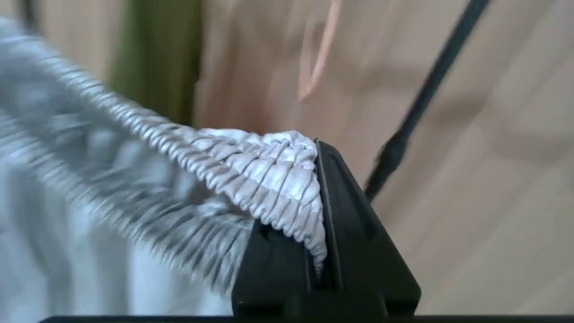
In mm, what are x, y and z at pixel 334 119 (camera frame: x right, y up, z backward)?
(114, 94, -658)

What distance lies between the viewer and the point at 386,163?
1.319 ft

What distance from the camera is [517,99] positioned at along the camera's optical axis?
554 mm

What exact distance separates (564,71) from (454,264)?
515 millimetres

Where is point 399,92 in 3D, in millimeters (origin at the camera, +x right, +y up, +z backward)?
(239, 142, -600)

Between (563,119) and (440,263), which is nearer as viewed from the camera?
(563,119)

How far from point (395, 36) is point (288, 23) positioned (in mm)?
213

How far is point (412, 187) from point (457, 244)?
0.705 feet

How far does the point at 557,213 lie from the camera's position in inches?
25.05

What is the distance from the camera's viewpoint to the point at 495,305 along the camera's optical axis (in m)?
0.82

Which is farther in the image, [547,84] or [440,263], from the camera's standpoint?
[440,263]

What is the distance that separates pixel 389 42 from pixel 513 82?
245mm

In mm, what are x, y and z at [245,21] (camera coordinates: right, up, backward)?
(-83, 290, -600)

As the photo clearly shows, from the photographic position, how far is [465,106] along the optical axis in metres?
0.58

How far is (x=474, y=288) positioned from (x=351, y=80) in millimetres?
695

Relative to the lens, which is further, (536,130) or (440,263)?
(440,263)

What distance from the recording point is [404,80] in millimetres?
586

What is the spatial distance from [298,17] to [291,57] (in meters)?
0.08

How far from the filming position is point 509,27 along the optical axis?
502 millimetres

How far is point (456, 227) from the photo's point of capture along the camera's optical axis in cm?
71.4

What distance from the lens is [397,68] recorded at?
578 millimetres
